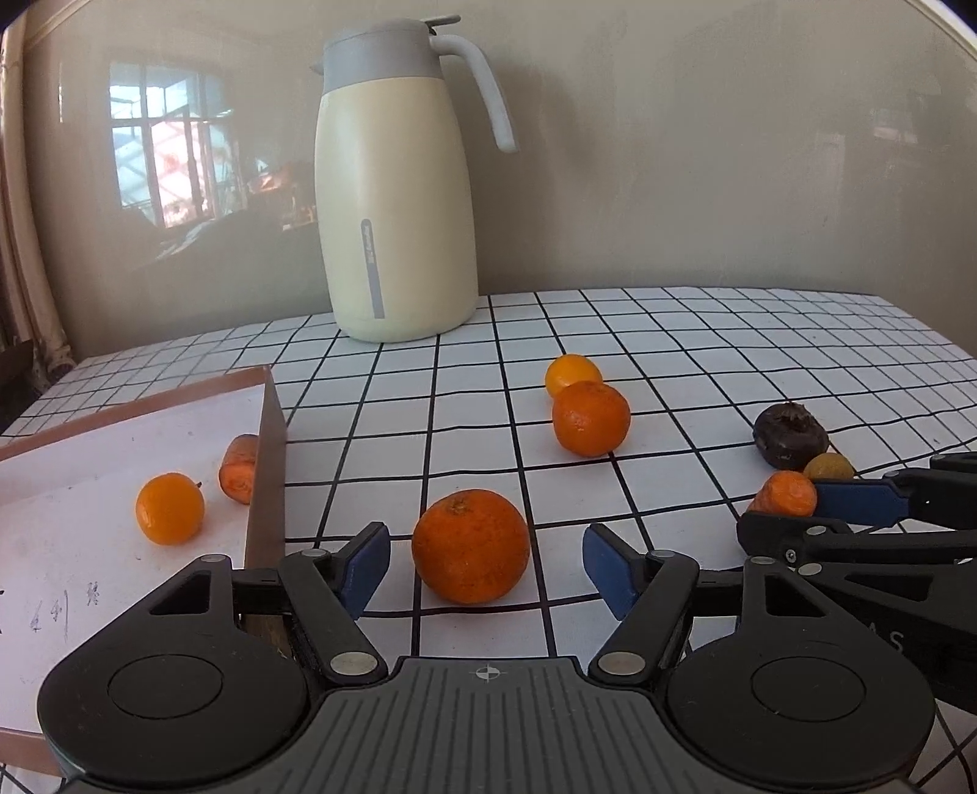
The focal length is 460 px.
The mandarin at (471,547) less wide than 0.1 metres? Yes.
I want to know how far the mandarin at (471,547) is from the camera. 0.148 metres or so.
